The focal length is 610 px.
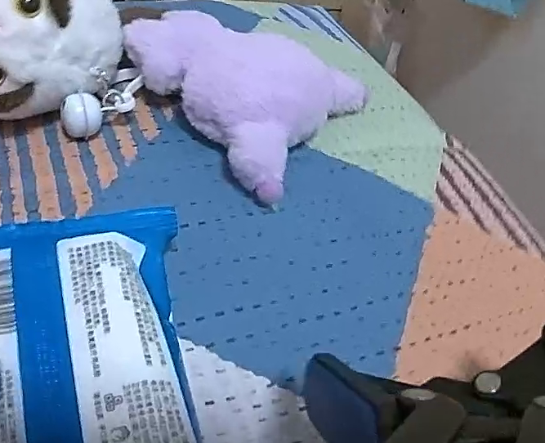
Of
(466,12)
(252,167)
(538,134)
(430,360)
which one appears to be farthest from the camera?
(466,12)

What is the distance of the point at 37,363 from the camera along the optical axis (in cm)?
15.6

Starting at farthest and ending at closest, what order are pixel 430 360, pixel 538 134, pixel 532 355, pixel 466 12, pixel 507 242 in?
pixel 466 12
pixel 538 134
pixel 507 242
pixel 430 360
pixel 532 355

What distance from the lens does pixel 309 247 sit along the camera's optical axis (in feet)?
0.749

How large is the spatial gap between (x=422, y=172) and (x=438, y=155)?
2.3 centimetres

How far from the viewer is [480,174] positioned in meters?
0.294

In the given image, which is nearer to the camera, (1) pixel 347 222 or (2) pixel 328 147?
(1) pixel 347 222

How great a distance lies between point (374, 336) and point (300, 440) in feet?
0.162

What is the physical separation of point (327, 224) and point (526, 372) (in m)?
0.106

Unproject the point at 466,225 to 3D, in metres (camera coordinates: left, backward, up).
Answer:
(-0.087, -0.261, -0.002)

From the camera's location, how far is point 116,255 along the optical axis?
0.192 meters

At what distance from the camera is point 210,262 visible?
0.212 m

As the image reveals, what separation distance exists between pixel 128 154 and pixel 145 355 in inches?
4.14

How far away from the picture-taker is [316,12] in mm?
399

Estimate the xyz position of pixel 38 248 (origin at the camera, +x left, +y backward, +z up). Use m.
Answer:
(0.076, -0.189, -0.009)

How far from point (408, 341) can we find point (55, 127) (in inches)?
6.64

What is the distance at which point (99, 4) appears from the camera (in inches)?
9.41

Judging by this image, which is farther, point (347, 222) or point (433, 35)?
point (433, 35)

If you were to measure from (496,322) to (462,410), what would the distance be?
0.426 feet

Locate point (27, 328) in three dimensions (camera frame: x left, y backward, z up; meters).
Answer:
(0.070, -0.165, -0.032)

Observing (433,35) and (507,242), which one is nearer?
(507,242)

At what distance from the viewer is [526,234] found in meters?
0.269

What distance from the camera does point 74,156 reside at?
237mm
